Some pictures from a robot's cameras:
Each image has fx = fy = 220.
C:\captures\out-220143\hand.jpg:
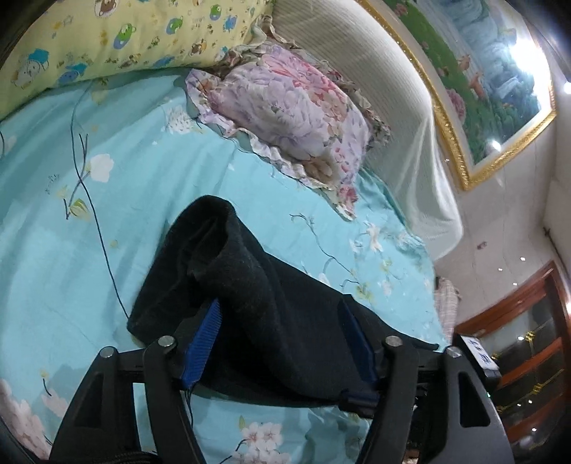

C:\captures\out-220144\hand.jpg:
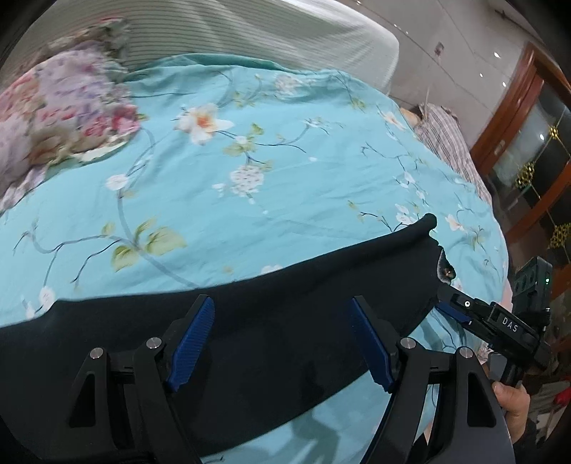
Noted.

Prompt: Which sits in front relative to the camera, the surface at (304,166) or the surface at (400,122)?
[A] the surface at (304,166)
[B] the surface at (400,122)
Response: A

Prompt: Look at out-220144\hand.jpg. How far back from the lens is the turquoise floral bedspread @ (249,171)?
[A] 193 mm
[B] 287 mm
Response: B

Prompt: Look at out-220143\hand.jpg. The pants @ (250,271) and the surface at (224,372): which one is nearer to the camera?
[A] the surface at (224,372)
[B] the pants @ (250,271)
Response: B

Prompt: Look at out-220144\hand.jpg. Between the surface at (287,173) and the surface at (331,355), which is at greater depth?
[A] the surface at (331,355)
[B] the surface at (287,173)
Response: B

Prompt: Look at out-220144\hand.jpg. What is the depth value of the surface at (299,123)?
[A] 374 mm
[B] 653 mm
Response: A

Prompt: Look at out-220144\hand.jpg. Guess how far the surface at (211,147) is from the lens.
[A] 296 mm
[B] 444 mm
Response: A

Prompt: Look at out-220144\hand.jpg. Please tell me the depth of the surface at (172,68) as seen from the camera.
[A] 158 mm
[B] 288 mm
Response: B

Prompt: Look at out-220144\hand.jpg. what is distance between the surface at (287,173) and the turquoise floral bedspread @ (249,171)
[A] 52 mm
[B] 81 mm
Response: A

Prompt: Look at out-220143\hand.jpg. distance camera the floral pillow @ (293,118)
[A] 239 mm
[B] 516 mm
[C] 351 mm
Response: C

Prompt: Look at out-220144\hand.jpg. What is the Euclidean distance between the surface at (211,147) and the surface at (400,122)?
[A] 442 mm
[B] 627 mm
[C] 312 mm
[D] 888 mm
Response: B

